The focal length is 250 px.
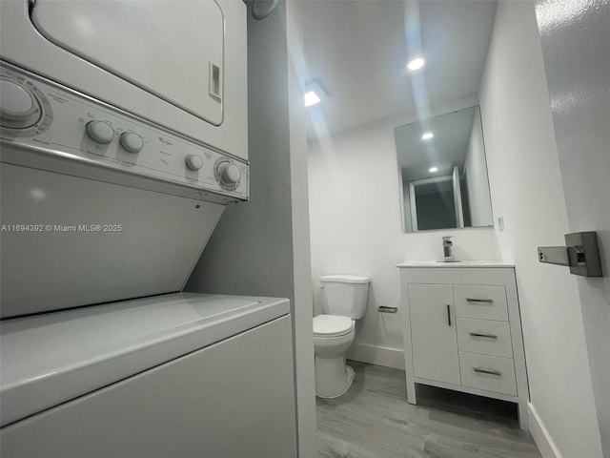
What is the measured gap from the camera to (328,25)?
141 cm

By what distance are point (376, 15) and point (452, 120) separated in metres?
1.15

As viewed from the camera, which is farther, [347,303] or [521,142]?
[347,303]

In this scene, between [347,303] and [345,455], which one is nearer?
[345,455]

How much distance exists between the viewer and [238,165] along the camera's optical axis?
75cm

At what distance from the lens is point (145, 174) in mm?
531

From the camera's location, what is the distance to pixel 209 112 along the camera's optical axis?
26.9 inches

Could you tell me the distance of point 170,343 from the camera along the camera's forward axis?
0.37 meters

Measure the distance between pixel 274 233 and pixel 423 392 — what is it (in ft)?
5.55

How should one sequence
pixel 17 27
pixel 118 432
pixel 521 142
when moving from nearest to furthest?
pixel 118 432 < pixel 17 27 < pixel 521 142

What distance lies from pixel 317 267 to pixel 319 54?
71.5 inches

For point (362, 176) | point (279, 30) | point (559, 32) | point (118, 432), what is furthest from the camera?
point (362, 176)

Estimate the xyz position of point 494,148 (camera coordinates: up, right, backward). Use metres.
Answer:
(0.54, 1.27, -1.66)

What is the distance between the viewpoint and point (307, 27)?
4.66 ft

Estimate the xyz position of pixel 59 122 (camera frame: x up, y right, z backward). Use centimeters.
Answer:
(18, -41, -41)

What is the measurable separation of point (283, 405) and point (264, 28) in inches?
52.4

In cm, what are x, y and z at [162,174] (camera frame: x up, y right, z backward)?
(12, -32, -56)

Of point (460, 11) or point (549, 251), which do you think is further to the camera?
point (460, 11)

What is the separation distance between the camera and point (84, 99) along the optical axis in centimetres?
44

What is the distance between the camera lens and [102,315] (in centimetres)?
53

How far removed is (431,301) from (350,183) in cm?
132

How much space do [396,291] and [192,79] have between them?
6.91ft

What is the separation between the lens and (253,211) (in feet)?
3.10
